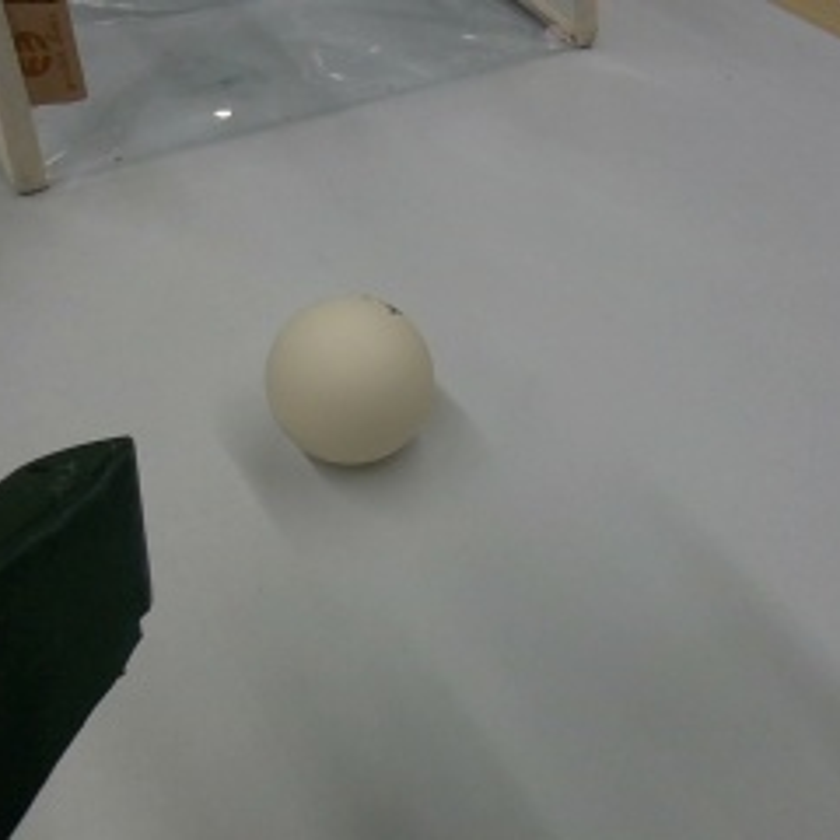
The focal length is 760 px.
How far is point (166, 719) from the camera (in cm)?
14.7
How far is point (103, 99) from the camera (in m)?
0.290
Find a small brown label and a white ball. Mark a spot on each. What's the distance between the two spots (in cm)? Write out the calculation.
Small brown label: at (43, 71), depth: about 22.8 cm
White ball: at (348, 372), depth: about 16.6 cm
Gap across the image: about 13.8 cm
Depth gap = 22.8 - 16.6 = 6.2 cm
Distance = sqrt(gap across the image^2 + depth gap^2) = sqrt(13.8^2 + 6.2^2) = 15.1 cm
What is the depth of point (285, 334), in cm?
17.5
